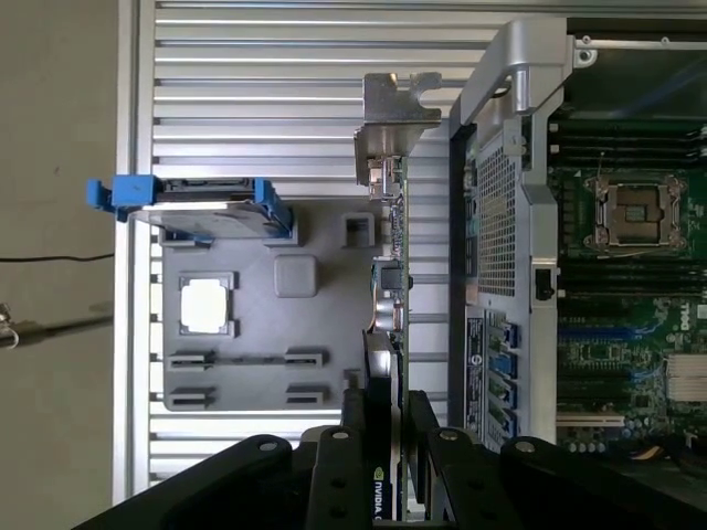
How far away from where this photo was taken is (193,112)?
0.440 meters

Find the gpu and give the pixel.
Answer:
(387, 277)

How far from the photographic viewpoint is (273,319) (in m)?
0.430

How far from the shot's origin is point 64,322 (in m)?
0.606

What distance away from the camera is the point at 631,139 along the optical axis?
41.8 centimetres

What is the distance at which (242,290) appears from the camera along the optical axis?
1.406 feet

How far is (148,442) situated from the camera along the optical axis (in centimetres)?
43.5

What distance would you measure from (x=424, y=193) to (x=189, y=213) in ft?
0.769

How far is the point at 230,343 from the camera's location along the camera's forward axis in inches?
16.86

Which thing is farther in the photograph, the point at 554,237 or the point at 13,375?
the point at 13,375

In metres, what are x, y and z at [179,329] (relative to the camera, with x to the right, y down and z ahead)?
(-0.168, 0.058, 0.418)

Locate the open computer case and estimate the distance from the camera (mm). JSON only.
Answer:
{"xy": [519, 221], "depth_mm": 284}

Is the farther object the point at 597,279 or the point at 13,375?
the point at 13,375

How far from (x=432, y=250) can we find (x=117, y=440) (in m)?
0.369

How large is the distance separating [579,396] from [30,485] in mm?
1491

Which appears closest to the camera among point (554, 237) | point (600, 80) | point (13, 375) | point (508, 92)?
point (554, 237)

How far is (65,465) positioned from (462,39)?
1.460 metres

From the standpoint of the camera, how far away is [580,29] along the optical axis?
27.0cm

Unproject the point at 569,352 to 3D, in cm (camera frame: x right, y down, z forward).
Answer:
(20.7, 8.0, 41.8)
